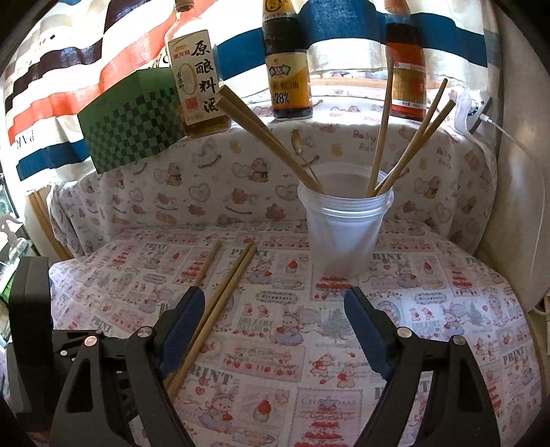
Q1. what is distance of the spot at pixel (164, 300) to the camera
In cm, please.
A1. approximately 22.8 cm

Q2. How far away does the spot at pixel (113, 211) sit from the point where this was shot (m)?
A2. approximately 0.353 m

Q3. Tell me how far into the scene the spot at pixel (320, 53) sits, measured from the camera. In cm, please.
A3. approximately 18.3 cm

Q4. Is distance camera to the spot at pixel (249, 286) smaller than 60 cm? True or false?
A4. true

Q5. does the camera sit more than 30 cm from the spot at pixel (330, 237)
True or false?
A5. false

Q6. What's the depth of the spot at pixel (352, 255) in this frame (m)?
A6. approximately 0.206 m

